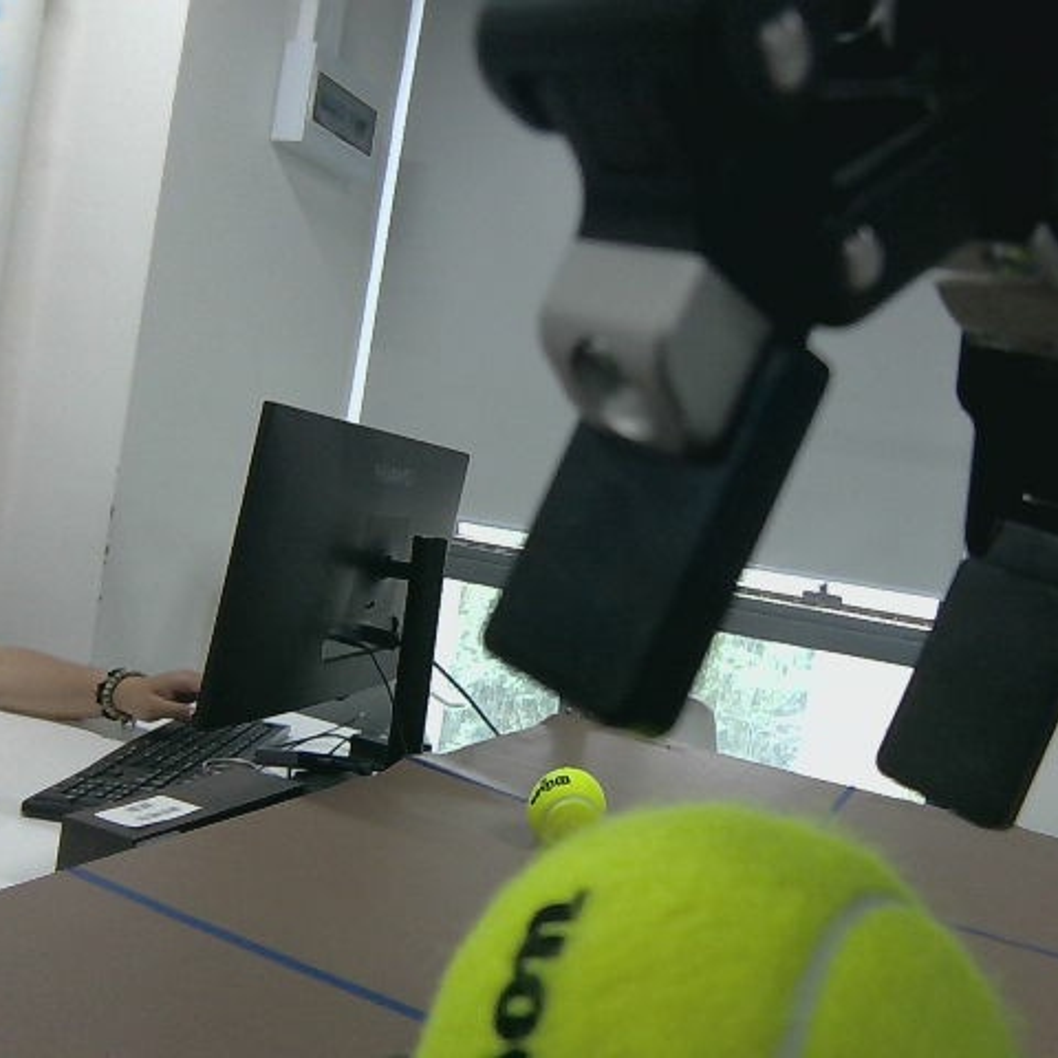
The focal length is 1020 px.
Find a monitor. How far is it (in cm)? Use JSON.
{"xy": [331, 596], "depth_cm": 111.8}
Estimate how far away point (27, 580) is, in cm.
208.5
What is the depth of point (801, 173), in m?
0.077
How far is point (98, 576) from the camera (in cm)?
204.4
